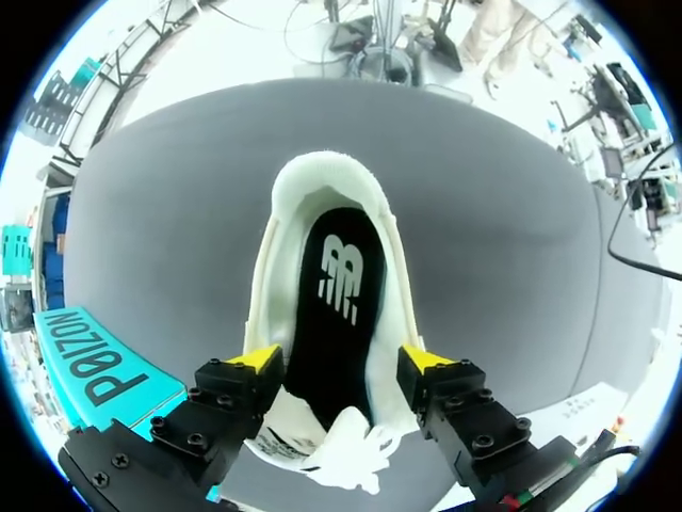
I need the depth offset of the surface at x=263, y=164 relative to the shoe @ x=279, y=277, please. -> 7.8 centimetres
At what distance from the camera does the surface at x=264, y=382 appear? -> 8.4 centimetres
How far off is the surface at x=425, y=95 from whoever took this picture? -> 19.6 centimetres
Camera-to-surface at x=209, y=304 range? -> 20.3 centimetres
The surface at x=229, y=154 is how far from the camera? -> 20.6 centimetres
